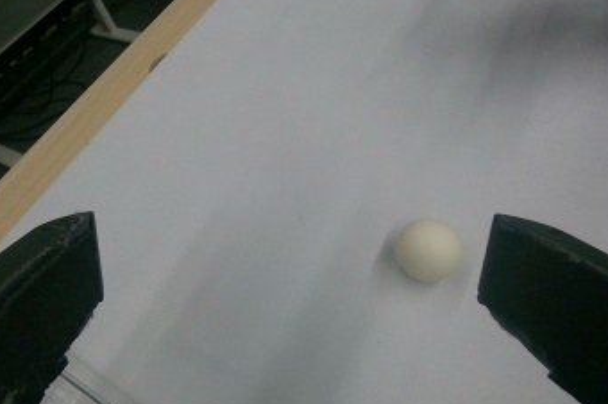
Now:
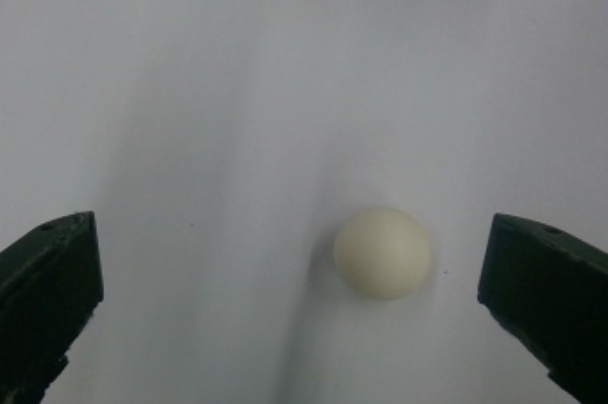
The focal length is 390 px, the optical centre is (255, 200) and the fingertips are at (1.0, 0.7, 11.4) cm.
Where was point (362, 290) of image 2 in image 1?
[409, 271]
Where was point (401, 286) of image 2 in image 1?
[436, 273]
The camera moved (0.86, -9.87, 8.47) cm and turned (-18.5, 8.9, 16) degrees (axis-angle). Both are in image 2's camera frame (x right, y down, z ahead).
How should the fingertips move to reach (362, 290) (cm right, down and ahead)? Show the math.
Match in image 1: (409, 271)
Lens distortion: small
Without the rotation = (409, 271) rotated by (18.5, -8.9, -16) degrees = (340, 110)
Parallax in y = 110 - 290 = -180 px
Pixels from centre = 110 - 200 = -90 px
Depth = (focal length · move down - pixels from centre · move ahead) / parallax = (390 · (-9.87) - (-90) · 8.47) / (-180) = (-3849.3 - (-762.3)) / (-180) = -3087 / (-180) = 17.1 cm
Right of the camera = (x - centre x) · depth / focal length = (362 - 255) · 17.1 / 390 = 4.7 cm
Down from the camera = (y - centre y) · depth / focal length = (290 - 200) · 17.1 / 390 = 3.9 cm
From the fingertips = (right, down, depth) - fingertips = (4.7, 3.9, 17.1) - (1.0, 0.7, 11.4) = (3.7, 3.2, 5.7) cm
Would closing now pinch that exact spot? no
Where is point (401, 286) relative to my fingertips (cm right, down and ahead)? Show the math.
Match in image 1: (436, 273)
Lens distortion: small
Without the rotation = (436, 273) rotated by (18.5, -8.9, -16) degrees = (364, 104)
Parallax in y = 104 - 286 = -182 px
Pixels from centre = 104 - 200 = -96 px
Depth = (focal length · move down - pixels from centre · move ahead) / parallax = (390 · (-9.87) - (-96) · 8.47) / (-182) = (-3849.3 - (-813.12)) / (-182) = -3036.18 / (-182) = 16.7 cm
Right of the camera = (x - centre x) · depth / focal length = (401 - 255) · 16.7 / 390 = 6.3 cm
Down from the camera = (y - centre y) · depth / focal length = (286 - 200) · 16.7 / 390 = 3.7 cm
From the fingertips = (right, down, depth) - fingertips = (6.3, 3.7, 16.7) - (1.0, 0.7, 11.4) = (5.3, 3.0, 5.3) cm
Would closing now pinch that exact spot? no
